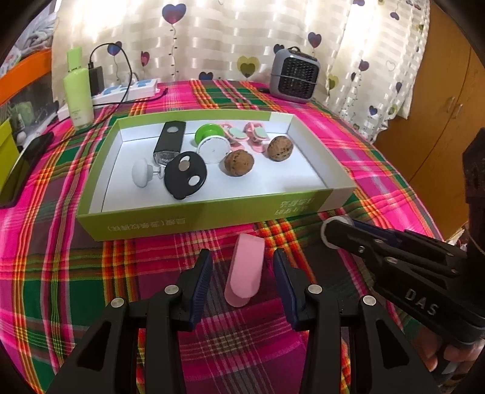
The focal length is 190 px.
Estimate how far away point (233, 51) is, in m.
0.406
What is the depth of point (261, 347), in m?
0.094
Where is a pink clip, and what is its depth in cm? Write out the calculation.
Location: (245, 269)
Edges: (229, 267), (261, 275)
Apparent size = √((261 - 229)² + (275 - 267)²) = 33 px
Physical size ≈ 2.0 cm
Depth = focal length · physical size / apparent size = 190 · 2.0 / 33 = 11.5 cm
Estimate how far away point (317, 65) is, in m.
0.318
